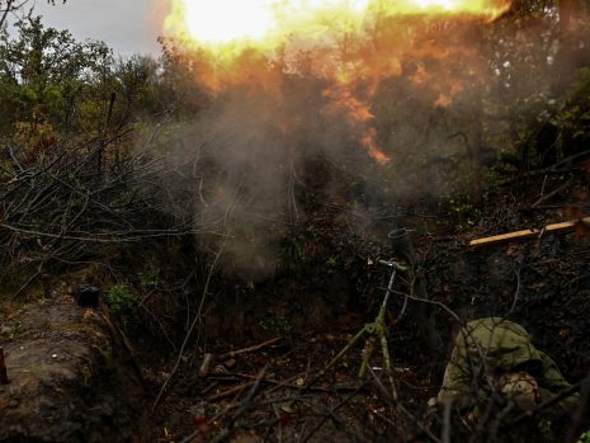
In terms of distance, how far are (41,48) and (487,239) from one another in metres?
16.9

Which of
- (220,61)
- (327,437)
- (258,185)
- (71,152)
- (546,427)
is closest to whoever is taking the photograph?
(546,427)

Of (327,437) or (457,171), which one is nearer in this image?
(327,437)

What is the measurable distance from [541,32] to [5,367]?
390 inches

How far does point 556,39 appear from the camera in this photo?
29.0 feet

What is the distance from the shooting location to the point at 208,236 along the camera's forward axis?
23.3ft

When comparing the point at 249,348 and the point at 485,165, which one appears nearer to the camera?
the point at 249,348

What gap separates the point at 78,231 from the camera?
18.2 ft

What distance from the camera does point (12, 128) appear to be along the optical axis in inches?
530

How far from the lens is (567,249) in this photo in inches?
224

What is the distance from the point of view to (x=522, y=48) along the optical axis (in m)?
8.84

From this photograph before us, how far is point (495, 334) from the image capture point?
4339 mm

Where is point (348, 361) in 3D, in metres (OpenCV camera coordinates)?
(0.76, 2.02, 6.65)

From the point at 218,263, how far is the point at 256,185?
1691 millimetres

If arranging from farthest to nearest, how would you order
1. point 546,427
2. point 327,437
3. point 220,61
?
point 220,61, point 327,437, point 546,427

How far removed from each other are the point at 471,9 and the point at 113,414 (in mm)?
7999

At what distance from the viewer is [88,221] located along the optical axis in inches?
244

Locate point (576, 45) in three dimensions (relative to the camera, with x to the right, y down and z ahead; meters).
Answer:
(4.90, -3.08, 8.32)

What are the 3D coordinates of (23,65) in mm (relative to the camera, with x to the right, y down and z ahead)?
(-9510, -5468, 15299)

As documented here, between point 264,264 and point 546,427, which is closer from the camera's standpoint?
point 546,427

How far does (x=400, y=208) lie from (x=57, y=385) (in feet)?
20.6

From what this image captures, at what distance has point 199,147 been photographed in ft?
25.3

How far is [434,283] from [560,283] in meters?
1.60
